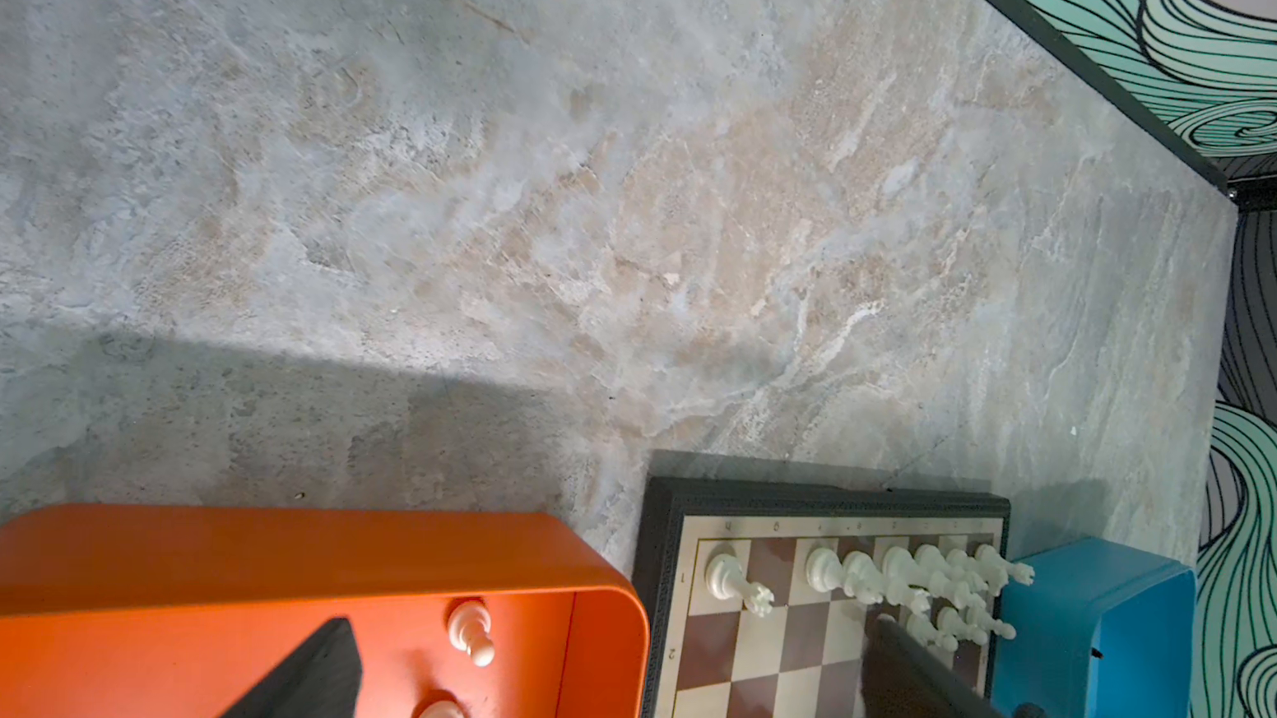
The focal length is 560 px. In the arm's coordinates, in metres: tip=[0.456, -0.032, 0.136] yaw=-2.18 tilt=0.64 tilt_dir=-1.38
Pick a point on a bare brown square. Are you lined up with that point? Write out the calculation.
Bare brown square: pixel (711, 630)
Where the gripper would land if lowered straight down: (446, 466)
Offset right in the picture ≈ 0.113 m
Offset up in the picture ≈ -0.080 m
Picture right, in the arm's axes = (cos(yaw), sin(yaw)) = (cos(-2.18), sin(-2.18)) = (-0.572, -0.820)
Picture up, in the arm's axes = (-sin(yaw), cos(yaw)) = (0.820, -0.572)
Move = offset right * picture right + offset up * picture up = 0.113 * (-0.572, -0.820) + (-0.080) * (0.820, -0.572) = (-0.130, -0.047) m
Goal = tip + move = (0.456, -0.032) + (-0.130, -0.047) = (0.326, -0.079) m
Length of the move = sqrt((-0.130)^2 + (-0.047)^2) = 0.138 m
Lined up (within 0.02 m)? 0.138 >= 0.02, so no
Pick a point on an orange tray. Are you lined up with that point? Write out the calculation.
Orange tray: pixel (63, 657)
Where the gripper would land if lowered straight down: (446, 466)
Offset right in the picture ≈ -0.106 m
Offset up in the picture ≈ -0.036 m
Picture right, in the arm's axes = (cos(yaw), sin(yaw)) = (cos(-2.18), sin(-2.18)) = (-0.572, -0.820)
Picture up, in the arm's axes = (-sin(yaw), cos(yaw)) = (0.820, -0.572)
Move = offset right * picture right + offset up * picture up = -0.106 * (-0.572, -0.820) + (-0.036) * (0.820, -0.572) = (0.031, 0.108) m
Goal = tip + move = (0.456, -0.032) + (0.031, 0.108) = (0.487, 0.076) m
Length of the move = sqrt(0.031^2 + 0.108^2) = 0.112 m
Lined up (within 0.02 m)? 0.112 >= 0.02, so no
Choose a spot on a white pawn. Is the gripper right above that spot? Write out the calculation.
White pawn: pixel (727, 578)
Where the gripper would land if lowered straight down: (446, 466)
Offset right in the picture ≈ 0.113 m
Offset up in the picture ≈ -0.054 m
Picture right, in the arm's axes = (cos(yaw), sin(yaw)) = (cos(-2.18), sin(-2.18)) = (-0.572, -0.820)
Picture up, in the arm's axes = (-sin(yaw), cos(yaw)) = (0.820, -0.572)
Move = offset right * picture right + offset up * picture up = 0.113 * (-0.572, -0.820) + (-0.054) * (0.820, -0.572) = (-0.109, -0.062) m
Goal = tip + move = (0.456, -0.032) + (-0.109, -0.062) = (0.347, -0.094) m
Length of the move = sqrt((-0.109)^2 + (-0.062)^2) = 0.125 m
Lined up (within 0.02 m)? 0.125 >= 0.02, so no
